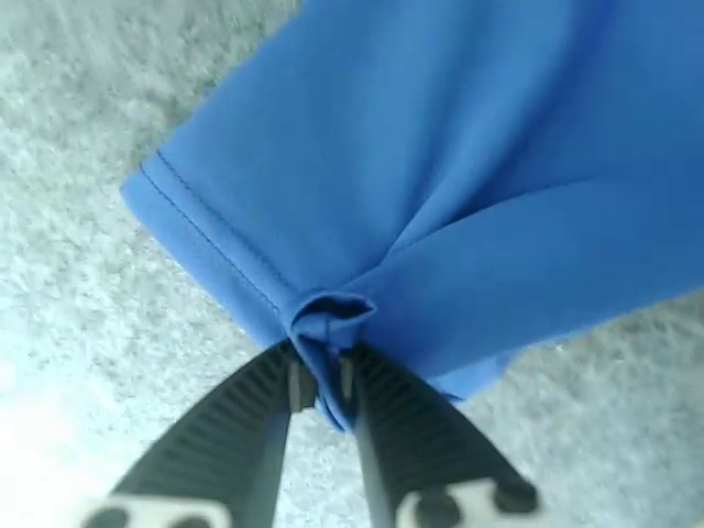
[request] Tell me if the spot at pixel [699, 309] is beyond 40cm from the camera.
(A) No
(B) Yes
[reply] A
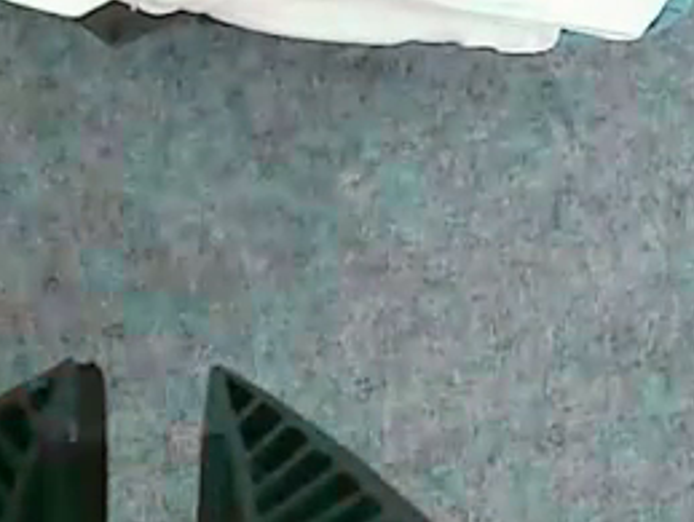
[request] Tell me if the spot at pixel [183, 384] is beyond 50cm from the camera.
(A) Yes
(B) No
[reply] B
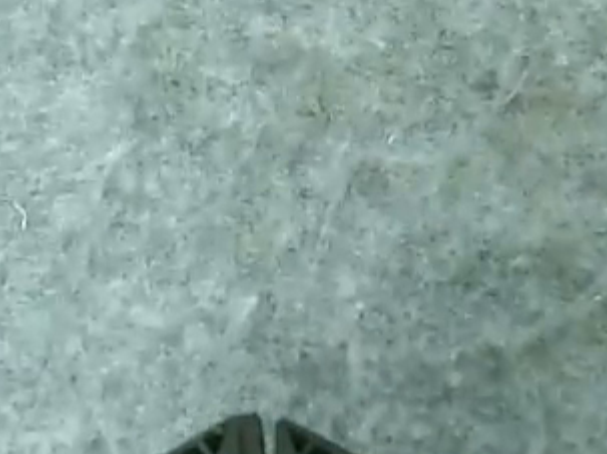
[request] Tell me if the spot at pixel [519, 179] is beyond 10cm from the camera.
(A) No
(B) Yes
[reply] B
